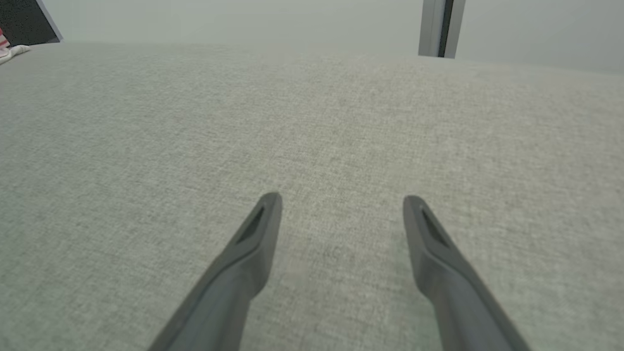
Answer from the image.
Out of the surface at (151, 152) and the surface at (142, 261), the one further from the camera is the surface at (151, 152).
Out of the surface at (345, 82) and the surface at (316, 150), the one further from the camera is the surface at (345, 82).
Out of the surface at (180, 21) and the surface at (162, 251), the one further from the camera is the surface at (180, 21).
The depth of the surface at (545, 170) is 0.133 meters.
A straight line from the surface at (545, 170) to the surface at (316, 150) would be 0.111 meters long.
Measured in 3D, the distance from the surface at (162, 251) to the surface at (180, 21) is 0.749 meters.
